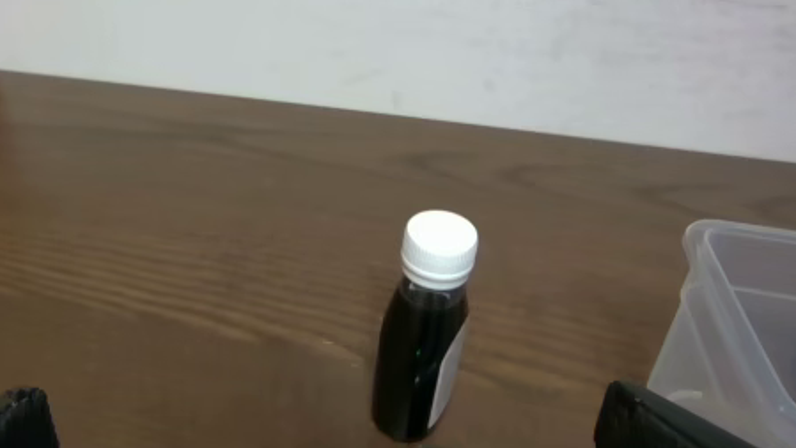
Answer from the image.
Please work out how wide the dark bottle is. In centimeters, please. Roughly is fine. 3 cm
Say how far the dark bottle at (424, 319) is from the container at (782, 328). In centimeters, please. Roughly is fine. 18 cm
